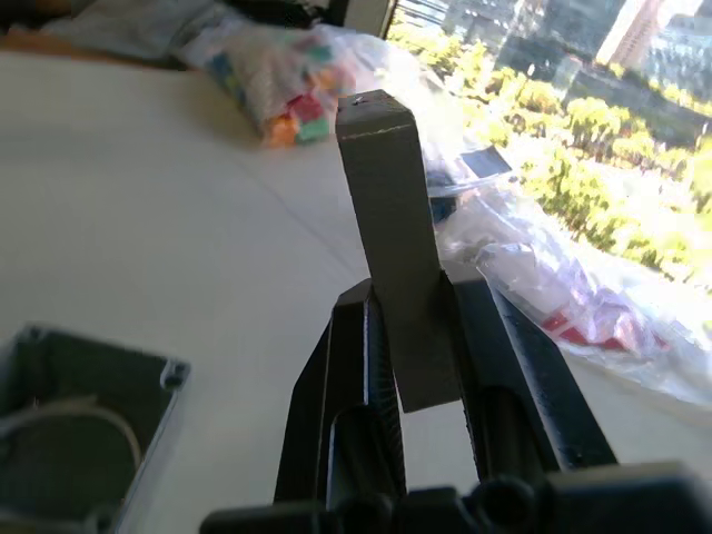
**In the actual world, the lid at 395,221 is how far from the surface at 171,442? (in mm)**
152

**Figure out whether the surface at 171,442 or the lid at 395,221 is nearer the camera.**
lid at 395,221

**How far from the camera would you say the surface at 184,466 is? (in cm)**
17.6

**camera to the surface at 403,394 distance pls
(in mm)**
101

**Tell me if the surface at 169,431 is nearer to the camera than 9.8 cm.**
no

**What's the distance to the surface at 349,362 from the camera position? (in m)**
0.071

